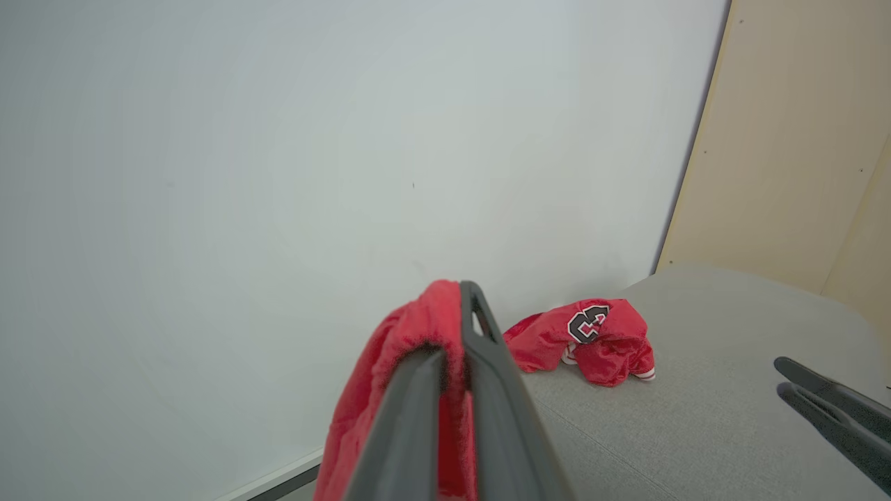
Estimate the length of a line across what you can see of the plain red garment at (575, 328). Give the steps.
Physical size ≈ 11.6 cm
Edges: (571, 303), (583, 374)
Apparent size = √((583 − 571)² + (374 − 303)²) = 72 px
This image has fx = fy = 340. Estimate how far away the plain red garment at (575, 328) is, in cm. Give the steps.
Depth = focal length × physical size ÷ apparent size = 340 × 11.6 ÷ 72 = 54.8 cm
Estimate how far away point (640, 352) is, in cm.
52.8
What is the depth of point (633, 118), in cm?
105.5
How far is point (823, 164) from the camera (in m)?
1.079
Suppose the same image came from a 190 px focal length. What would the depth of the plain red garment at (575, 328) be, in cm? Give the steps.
Depth = focal length × physical size ÷ apparent size = 190 × 11.6 ÷ 72 = 30.6 cm
